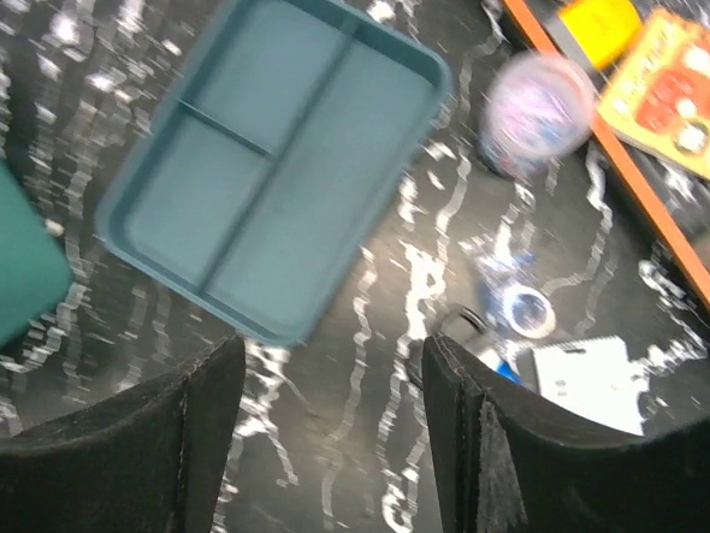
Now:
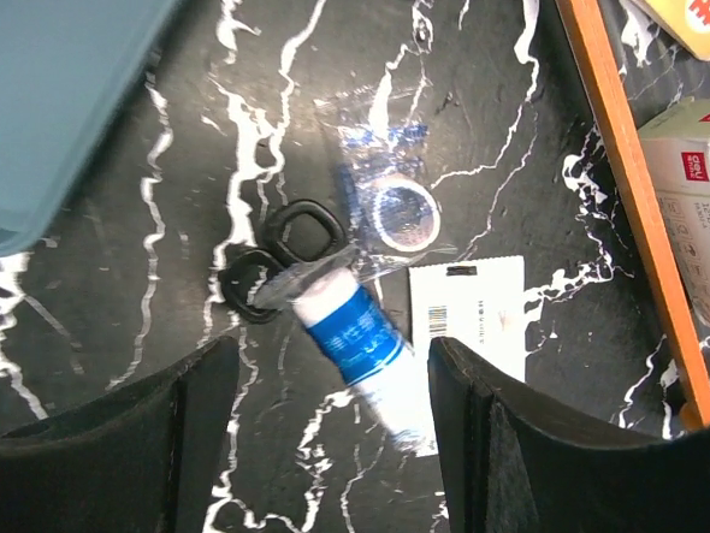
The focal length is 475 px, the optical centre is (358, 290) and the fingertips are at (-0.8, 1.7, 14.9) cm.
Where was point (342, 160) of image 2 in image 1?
[482, 280]
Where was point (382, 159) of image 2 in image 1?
[508, 276]
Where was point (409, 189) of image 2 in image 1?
[529, 294]
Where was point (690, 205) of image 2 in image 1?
out of view
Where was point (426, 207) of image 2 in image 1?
[542, 305]
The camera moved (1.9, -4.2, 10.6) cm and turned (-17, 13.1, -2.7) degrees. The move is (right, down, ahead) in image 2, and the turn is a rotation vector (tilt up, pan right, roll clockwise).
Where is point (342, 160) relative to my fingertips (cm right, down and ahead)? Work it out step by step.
Same point in image 1: (482, 280)
Lens distortion: small
Corrected for the turn = (482, 280) rotated by (17, -13.1, 2.7) degrees = (377, 140)
Disparity in x = 377 - 342 = 35 px
Pixels from centre = 377 - 358 = 19 px
Depth = (focal length * move right - pixels from centre * move ahead) / disparity = (475 * 1.9 - 19 * 10.6) / 35 = (902.5 - 201.4) / 35 = 701.1 / 35 = 20.0 cm
Right of the camera = (x - centre x) * depth / focal length = (342 - 358) * 20.0 / 475 = -0.7 cm
Down from the camera = (y - centre y) * depth / focal length = (160 - 290) * 20.0 / 475 = -5.5 cm
Offset = (right, down, depth) - fingertips = (-0.7, -5.5, 20.0) - (-0.8, 1.7, 14.9) = (0.1, -7.2, 5.1) cm
Between the fingers? no
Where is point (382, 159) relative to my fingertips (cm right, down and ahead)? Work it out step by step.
Same point in image 1: (508, 276)
Lens distortion: small
Corrected for the turn = (508, 276) rotated by (17, -13.1, 2.7) degrees = (403, 138)
Disparity in x = 403 - 382 = 21 px
Pixels from centre = 403 - 358 = 45 px
Depth = (focal length * move right - pixels from centre * move ahead) / disparity = (475 * 1.9 - 45 * 10.6) / 21 = (902.5 - 477) / 21 = 425.5 / 21 = 20.3 cm
Right of the camera = (x - centre x) * depth / focal length = (382 - 358) * 20.3 / 475 = 1.0 cm
Down from the camera = (y - centre y) * depth / focal length = (159 - 290) * 20.3 / 475 = -5.6 cm
Offset = (right, down, depth) - fingertips = (1.0, -5.6, 20.3) - (-0.8, 1.7, 14.9) = (1.8, -7.3, 5.4) cm
Between the fingers? no
